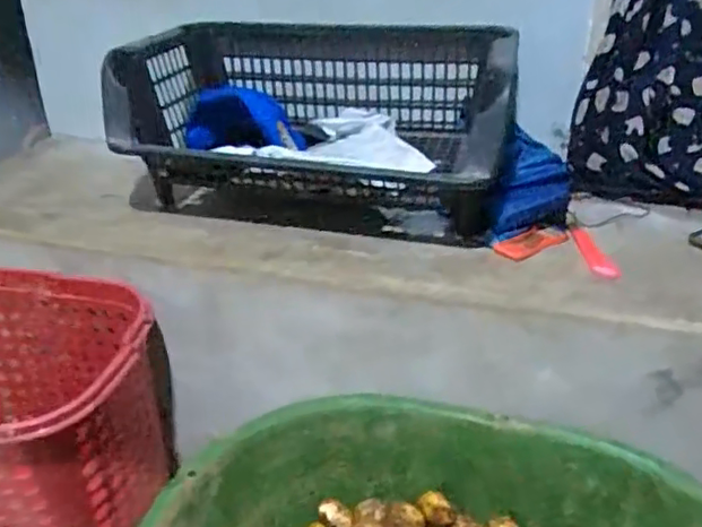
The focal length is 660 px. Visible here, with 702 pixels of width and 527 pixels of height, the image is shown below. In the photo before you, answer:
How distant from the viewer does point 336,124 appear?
3.747ft

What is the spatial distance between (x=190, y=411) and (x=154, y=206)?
14.05 inches

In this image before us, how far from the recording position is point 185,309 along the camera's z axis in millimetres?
963

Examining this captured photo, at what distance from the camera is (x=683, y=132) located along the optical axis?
104.9 cm

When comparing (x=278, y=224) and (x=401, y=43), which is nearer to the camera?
(x=278, y=224)

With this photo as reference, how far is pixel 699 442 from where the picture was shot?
83.3cm

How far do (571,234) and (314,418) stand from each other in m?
0.476

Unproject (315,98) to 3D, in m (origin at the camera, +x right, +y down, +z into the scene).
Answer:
(-0.065, -0.304, 1.219)

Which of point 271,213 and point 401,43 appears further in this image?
point 401,43

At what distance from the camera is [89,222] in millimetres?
1078

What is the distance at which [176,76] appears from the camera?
3.721 ft

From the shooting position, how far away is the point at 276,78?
123.5 centimetres

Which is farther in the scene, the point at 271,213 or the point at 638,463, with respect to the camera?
the point at 271,213

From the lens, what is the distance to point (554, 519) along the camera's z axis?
0.885 metres

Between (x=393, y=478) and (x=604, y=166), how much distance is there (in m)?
0.623

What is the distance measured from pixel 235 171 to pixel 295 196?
0.319ft

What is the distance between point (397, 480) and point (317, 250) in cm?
35.0

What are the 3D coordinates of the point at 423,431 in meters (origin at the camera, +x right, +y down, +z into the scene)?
(0.099, 0.229, 0.900)

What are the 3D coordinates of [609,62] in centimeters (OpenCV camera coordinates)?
(40.9, -31.7, 104.3)

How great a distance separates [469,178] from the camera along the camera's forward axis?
2.859ft

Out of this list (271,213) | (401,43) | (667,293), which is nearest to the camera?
(667,293)

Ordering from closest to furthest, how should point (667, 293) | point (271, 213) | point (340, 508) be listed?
point (667, 293)
point (340, 508)
point (271, 213)

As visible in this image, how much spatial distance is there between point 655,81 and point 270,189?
0.601m
